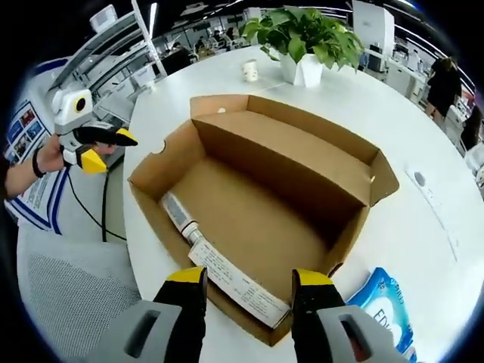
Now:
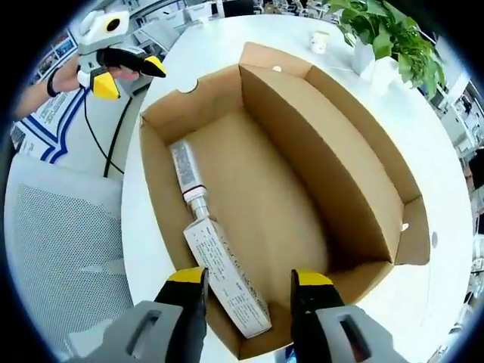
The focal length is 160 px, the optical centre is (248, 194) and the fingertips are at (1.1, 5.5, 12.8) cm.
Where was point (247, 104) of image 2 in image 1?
[209, 149]
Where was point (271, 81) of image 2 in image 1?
[221, 123]
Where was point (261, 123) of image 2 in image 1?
[226, 161]
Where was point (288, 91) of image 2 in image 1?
[237, 126]
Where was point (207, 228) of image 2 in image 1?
[205, 245]
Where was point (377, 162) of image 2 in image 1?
[332, 147]
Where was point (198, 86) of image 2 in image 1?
[166, 145]
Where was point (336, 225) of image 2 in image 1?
[312, 208]
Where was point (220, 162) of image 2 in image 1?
[204, 201]
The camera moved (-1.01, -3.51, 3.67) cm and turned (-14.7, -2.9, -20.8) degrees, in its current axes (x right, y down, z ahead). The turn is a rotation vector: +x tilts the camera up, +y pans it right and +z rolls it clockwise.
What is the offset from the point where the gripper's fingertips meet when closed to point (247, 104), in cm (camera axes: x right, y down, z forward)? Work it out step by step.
Same point in image 1: (209, 149)
Lens distortion: too large to triangulate
Depth ≈ 22.5 cm
Right of the camera ≈ -0.2 cm
Down from the camera ≈ -14.3 cm
From the fingertips = (right, down, depth) − fingertips = (-0.2, -14.3, 22.5) − (1.1, 5.5, 12.8) = (-1.3, -19.8, 9.7) cm
Between the fingers? no
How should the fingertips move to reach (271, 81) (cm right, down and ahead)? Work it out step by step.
Same point in image 1: (221, 123)
Lens distortion: too large to triangulate
Depth ≈ 15.8 cm
Right of the camera ≈ 2.8 cm
Down from the camera ≈ -13.8 cm
From the fingertips = (right, down, depth) − fingertips = (2.8, -13.8, 15.8) − (1.1, 5.5, 12.8) = (1.7, -19.3, 3.0) cm
Between the fingers? no
